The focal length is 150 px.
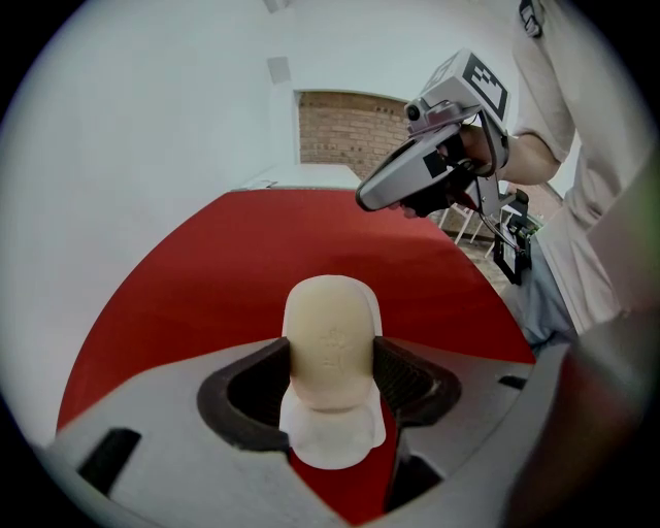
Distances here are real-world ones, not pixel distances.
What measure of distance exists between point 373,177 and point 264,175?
955 millimetres

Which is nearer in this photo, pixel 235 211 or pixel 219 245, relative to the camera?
pixel 219 245

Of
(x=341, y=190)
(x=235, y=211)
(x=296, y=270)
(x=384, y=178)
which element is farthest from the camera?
(x=341, y=190)

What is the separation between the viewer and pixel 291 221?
38.4 cm

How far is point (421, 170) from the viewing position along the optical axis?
97 mm

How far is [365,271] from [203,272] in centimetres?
28.4

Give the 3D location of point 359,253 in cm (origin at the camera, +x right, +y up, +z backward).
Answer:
(5.5, 1.9, -29.2)

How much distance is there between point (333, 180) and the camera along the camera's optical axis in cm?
74.8

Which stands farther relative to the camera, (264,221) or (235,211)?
(235,211)

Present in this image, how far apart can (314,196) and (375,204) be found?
477 mm

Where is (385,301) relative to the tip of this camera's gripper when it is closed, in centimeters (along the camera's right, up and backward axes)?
(6.9, -0.1, -9.9)

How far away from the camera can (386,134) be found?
124.0 cm

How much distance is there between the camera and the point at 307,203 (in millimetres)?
482

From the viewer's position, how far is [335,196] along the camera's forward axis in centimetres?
55.2

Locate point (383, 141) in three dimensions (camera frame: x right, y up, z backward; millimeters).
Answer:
(531, 1225, -1288)

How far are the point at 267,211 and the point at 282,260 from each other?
0.236 metres

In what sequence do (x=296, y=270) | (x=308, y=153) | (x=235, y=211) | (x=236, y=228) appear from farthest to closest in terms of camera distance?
1. (x=308, y=153)
2. (x=235, y=211)
3. (x=236, y=228)
4. (x=296, y=270)

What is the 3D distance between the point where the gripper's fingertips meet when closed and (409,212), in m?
0.142

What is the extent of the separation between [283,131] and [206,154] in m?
0.930

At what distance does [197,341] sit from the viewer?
0.478 ft

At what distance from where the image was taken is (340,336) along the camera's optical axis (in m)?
0.084

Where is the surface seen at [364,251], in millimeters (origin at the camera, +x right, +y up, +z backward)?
(67, 24, -297)

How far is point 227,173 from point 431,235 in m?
0.826

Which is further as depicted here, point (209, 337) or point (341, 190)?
point (341, 190)

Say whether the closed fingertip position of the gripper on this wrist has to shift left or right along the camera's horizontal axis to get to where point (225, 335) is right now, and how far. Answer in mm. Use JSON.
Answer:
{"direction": "left", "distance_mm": 136}

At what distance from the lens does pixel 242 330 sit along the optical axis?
0.167 meters

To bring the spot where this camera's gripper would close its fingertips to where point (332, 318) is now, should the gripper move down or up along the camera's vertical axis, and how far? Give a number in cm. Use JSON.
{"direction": "up", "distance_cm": 2.2}
